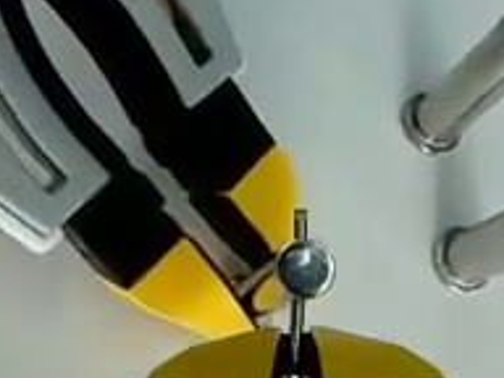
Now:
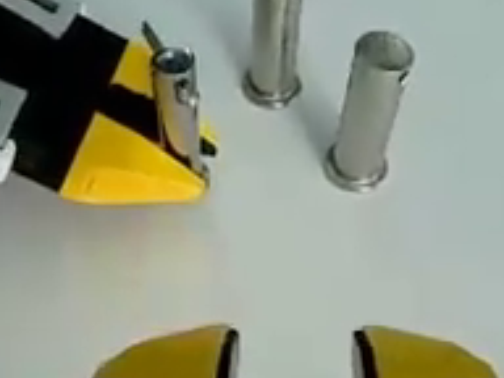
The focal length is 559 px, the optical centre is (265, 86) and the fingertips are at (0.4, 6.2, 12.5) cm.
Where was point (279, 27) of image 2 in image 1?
[484, 87]
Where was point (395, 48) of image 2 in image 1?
out of view
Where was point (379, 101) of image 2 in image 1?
out of view
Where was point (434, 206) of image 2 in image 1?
out of view
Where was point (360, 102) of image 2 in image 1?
out of view
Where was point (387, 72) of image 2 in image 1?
out of view
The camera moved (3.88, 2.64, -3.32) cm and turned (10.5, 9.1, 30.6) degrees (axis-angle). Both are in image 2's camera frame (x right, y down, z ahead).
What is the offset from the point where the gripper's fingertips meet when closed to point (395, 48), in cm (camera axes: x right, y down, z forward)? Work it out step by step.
Same point in image 1: out of view, so can't triangulate
Depth ≈ 18.0 cm
Right of the camera = (x − centre x) × depth ÷ focal length = (395 − 265) × 18.0 ÷ 559 = 4.2 cm
Down from the camera = (y − centre y) × depth ÷ focal length = (48 − 86) × 18.0 ÷ 559 = -1.2 cm
Offset = (right, down, depth) − fingertips = (4.2, -1.2, 18.0) − (0.4, 6.2, 12.5) = (3.8, -7.4, 5.5) cm
Would the fingertips close on that exact spot? no
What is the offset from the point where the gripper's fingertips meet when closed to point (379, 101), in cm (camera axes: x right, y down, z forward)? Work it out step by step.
Same point in image 1: out of view, so can't triangulate
Depth ≈ 18.4 cm
Right of the camera = (x − centre x) × depth ÷ focal length = (379 − 265) × 18.4 ÷ 559 = 3.8 cm
Down from the camera = (y − centre y) × depth ÷ focal length = (101 − 86) × 18.4 ÷ 559 = 0.5 cm
Offset = (right, down, depth) − fingertips = (3.8, 0.5, 18.4) − (0.4, 6.2, 12.5) = (3.4, -5.7, 5.9) cm
Would the fingertips close on that exact spot? no
